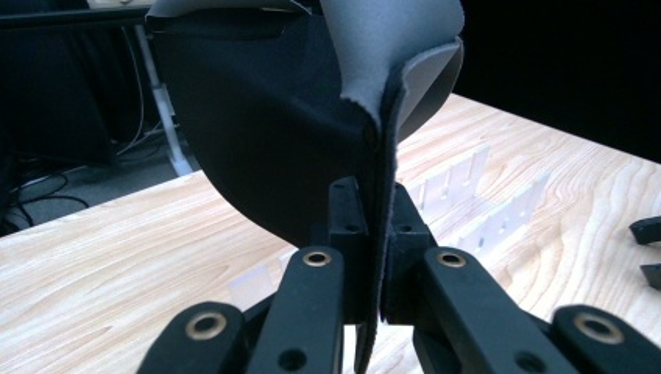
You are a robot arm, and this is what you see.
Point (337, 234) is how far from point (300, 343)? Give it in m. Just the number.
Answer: 0.033
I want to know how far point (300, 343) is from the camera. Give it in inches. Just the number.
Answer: 2.0
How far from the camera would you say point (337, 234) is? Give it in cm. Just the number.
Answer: 8.2
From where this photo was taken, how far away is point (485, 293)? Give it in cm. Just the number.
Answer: 6.3
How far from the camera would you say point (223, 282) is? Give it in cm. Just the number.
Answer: 42.4
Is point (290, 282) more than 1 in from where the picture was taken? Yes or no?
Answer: yes
